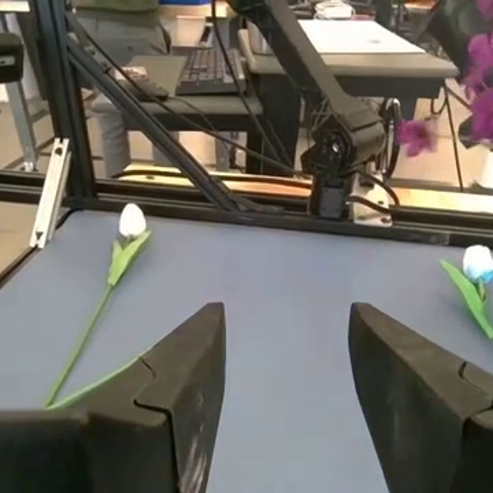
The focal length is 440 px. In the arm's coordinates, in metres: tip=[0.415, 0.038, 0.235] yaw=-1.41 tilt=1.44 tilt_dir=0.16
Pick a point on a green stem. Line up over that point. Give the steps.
Green stem: pixel (108, 289)
Where the gripper would land: below the picture
Error right in the picture ≈ -0.163 m
Error up in the picture ≈ 0.323 m
Picture right, in the arm's axes = (cos(yaw), sin(yaw)) = (cos(-1.41), sin(-1.41)) = (0.160, -0.987)
Picture up, in the arm's axes = (-sin(yaw), cos(yaw)) = (0.987, 0.160)
Move = error right × picture right + error up × picture up = -0.163 × (0.160, -0.987) + 0.323 × (0.987, 0.160) = (0.293, 0.213) m
Target = tip + move = (0.415, 0.038) + (0.293, 0.213) = (0.708, 0.251) m
Length of the move = √(0.293² + 0.213²) = 0.362 m
Lined up before moving (within 0.02 m)? 0.362 ≥ 0.02, so no
